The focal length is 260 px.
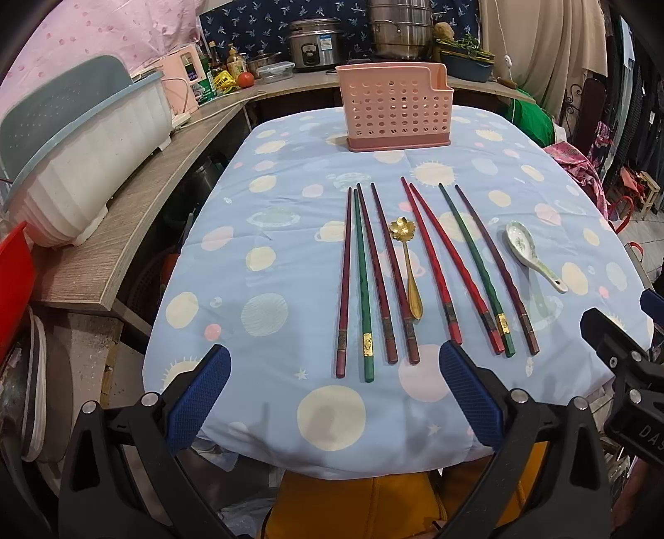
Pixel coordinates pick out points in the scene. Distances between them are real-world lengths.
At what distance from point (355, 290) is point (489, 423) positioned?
0.591ft

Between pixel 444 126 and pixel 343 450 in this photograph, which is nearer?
pixel 343 450

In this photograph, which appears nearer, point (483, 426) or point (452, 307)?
point (483, 426)

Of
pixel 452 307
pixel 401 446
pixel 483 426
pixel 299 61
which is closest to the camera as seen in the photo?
pixel 483 426

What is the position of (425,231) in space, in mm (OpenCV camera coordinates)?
(100, -40, 261)

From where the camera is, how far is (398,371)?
18.4 centimetres

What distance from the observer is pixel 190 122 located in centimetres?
53.1

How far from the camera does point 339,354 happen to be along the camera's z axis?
198mm

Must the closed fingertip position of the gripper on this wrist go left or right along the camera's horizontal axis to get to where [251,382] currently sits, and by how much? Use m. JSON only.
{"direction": "left", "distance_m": 0.069}

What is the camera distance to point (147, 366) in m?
0.21

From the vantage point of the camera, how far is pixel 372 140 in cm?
37.9

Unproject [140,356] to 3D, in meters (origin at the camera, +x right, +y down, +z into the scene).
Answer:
(-0.293, 0.134, 0.291)

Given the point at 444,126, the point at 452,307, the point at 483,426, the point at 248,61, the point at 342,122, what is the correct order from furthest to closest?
the point at 248,61 → the point at 342,122 → the point at 444,126 → the point at 452,307 → the point at 483,426

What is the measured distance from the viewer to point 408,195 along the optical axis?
1.001ft

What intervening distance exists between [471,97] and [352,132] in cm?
77.9

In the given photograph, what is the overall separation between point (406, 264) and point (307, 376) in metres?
0.14

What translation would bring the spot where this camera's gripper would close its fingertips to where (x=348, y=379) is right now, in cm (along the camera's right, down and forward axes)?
(1.3, 5.2, 5.7)

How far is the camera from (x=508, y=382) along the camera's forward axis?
15.7 centimetres

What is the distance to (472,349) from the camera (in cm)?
18.3

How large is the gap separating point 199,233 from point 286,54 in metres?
1.16

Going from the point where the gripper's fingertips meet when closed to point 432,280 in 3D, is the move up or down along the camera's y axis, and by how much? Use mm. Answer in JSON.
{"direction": "up", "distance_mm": 24}

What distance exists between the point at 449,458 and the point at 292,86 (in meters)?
0.96

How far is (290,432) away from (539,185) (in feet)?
1.53

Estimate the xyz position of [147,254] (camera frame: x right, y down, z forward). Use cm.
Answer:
(-51.7, -4.1, 57.6)

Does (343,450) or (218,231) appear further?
(218,231)

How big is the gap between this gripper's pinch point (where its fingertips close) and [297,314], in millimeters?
102

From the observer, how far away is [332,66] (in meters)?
0.83
